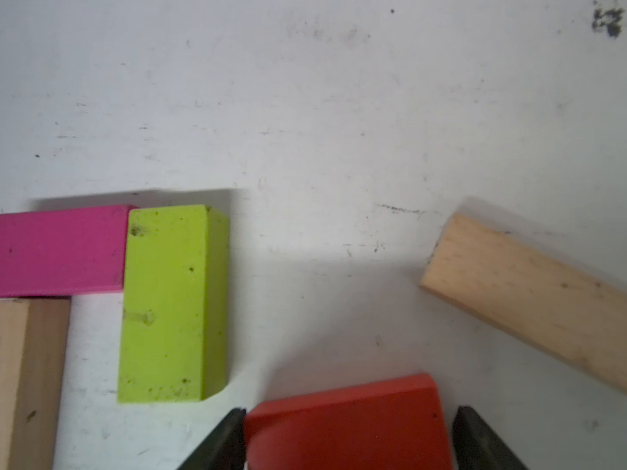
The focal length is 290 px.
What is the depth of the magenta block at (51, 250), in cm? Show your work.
True size: about 2.9 cm
Endpoints: (48, 211), (55, 296)
Size in the image = sqrt((55 - 48)^2 + (296 - 211)^2) = 85 px
Depth = focal length * true size / size in the image = 290 * 2.9 / 85 = 9.9 cm
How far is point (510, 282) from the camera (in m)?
0.090
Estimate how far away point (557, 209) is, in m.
0.105
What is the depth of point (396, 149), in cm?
11.1
